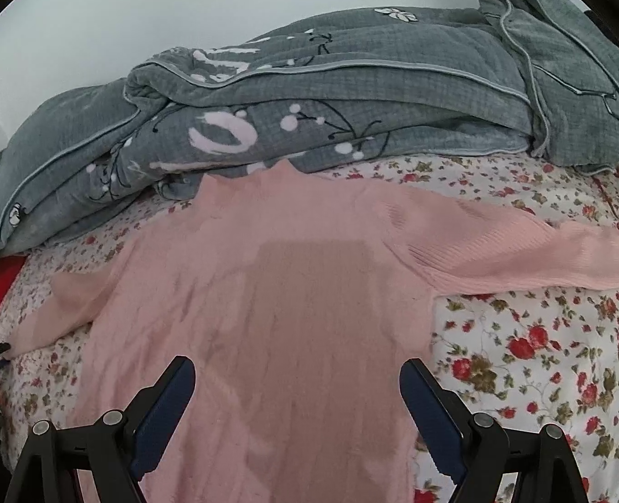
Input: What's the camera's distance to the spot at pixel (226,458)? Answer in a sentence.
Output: Seen from the camera, the spot at pixel (226,458) lies at a depth of 14.6 cm.
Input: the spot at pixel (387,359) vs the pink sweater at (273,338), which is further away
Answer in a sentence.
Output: In this photo, of the spot at pixel (387,359) and the pink sweater at (273,338), the more distant one is the pink sweater at (273,338).
